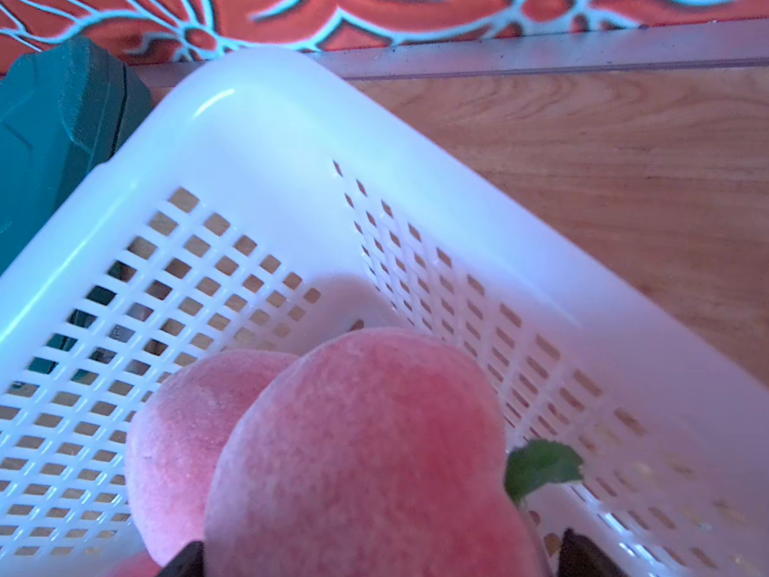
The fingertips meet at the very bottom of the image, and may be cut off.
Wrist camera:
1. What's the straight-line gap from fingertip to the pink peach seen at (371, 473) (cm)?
3.7
